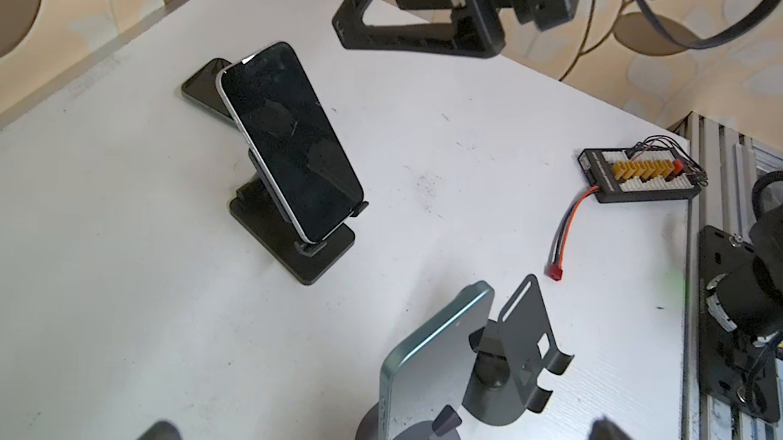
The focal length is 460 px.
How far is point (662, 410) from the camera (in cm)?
41.1
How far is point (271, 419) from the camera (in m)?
0.353
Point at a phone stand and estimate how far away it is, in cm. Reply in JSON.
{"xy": [509, 333], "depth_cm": 33.0}
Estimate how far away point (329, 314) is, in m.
0.410
